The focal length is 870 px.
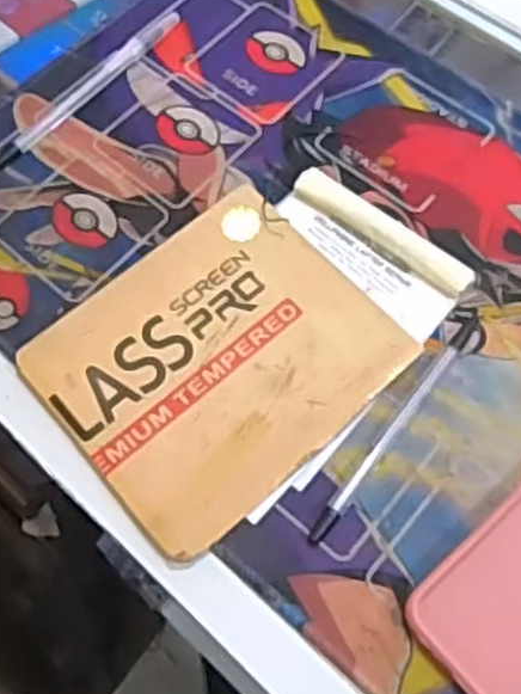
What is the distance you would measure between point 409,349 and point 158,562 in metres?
0.157

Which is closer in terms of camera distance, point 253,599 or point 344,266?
point 253,599

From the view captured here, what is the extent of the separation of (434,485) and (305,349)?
3.50 inches

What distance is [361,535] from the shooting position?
399 millimetres

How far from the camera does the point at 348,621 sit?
0.383 metres

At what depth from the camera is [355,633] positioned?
0.381 m

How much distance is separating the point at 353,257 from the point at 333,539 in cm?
14.5

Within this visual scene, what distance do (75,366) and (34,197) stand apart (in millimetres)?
109

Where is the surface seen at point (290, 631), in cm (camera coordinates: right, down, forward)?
(1.3, 12.1, 38.5)

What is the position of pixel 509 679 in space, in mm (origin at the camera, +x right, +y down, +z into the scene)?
(102, 134, 368)

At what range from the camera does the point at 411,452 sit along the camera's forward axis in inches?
16.27

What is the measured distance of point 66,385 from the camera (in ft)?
1.405

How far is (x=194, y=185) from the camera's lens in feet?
1.565

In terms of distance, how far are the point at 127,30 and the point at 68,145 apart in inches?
3.56

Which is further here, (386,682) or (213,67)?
(213,67)

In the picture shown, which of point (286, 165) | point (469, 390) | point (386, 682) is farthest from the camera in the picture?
point (286, 165)

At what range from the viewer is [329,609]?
385 millimetres

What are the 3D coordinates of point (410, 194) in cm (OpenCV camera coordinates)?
(8.2, -8.5, 47.1)

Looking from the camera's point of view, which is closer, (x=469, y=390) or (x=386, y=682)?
(x=386, y=682)

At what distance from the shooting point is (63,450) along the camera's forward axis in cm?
41.5

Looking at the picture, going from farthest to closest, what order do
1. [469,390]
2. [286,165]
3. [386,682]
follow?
[286,165] > [469,390] > [386,682]

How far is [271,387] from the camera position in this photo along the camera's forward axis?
42.5 centimetres

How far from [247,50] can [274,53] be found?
0.016 meters
